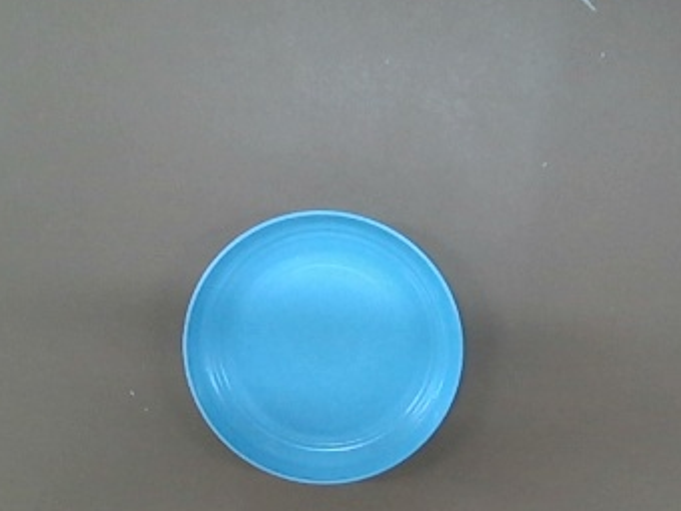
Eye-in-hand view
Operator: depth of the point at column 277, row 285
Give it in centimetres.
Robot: 56.3 cm
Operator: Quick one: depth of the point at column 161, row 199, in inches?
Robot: 22.3 in
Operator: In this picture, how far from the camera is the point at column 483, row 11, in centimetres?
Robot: 54.2 cm
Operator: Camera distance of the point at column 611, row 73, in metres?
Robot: 0.542 m
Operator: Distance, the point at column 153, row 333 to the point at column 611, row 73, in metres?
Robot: 0.378 m
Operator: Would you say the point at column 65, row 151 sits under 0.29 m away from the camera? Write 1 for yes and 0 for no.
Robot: 0
